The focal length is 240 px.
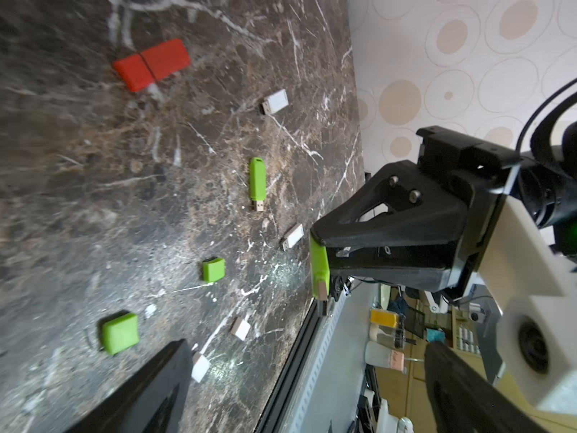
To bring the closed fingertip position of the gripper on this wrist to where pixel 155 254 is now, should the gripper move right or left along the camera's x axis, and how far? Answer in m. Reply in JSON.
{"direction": "left", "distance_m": 0.104}

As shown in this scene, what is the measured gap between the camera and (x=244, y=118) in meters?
0.26

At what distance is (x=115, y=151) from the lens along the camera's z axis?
162 millimetres

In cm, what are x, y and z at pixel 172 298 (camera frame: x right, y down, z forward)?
(-9.1, 6.1, 19.9)

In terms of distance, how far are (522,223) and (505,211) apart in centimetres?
1.4

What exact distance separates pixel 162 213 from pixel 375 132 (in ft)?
2.12

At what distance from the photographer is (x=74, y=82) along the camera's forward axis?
144mm

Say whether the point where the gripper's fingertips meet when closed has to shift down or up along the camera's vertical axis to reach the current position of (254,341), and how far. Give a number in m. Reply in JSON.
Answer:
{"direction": "down", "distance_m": 0.088}

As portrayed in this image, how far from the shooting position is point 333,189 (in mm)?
487

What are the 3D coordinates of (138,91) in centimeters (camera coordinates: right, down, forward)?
(-10.1, -7.9, 17.2)

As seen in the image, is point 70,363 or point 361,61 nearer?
point 70,363

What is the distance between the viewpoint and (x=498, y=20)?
463 mm

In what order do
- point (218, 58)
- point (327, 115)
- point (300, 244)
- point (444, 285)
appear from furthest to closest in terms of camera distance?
point (327, 115) → point (300, 244) → point (218, 58) → point (444, 285)

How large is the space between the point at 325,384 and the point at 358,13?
30.42 inches

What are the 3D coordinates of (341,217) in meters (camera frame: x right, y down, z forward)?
(0.034, 0.000, 0.151)

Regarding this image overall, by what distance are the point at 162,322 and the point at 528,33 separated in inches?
29.88

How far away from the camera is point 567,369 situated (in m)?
0.07

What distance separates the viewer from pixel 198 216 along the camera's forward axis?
217 millimetres

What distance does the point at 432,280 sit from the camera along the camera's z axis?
0.14 metres

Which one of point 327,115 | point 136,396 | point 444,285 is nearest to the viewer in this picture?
point 136,396

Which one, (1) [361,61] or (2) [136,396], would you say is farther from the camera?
(1) [361,61]

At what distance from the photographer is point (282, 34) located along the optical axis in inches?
12.36

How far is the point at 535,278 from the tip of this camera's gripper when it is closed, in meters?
0.11

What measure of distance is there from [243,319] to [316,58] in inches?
15.18

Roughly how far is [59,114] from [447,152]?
0.22m

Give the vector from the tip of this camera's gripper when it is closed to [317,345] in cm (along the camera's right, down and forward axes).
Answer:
(4.8, 16.9, 34.4)

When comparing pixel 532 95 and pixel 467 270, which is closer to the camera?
pixel 467 270
